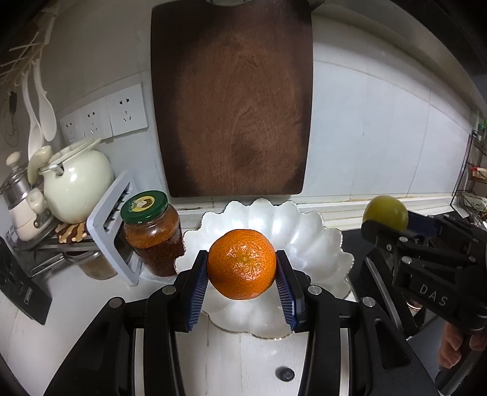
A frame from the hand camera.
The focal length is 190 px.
### Would the orange mandarin @ 241,264 need a longer hook than the green lid to pull it in to the camera?
No.

### Would a right-to-left scan of this photo reach the green lid before the orange mandarin @ 241,264?
No.

### Suppose someone pokes the green lid so it slides right in the picture; does it go away from the centre or toward the centre of the frame?
Toward the centre.

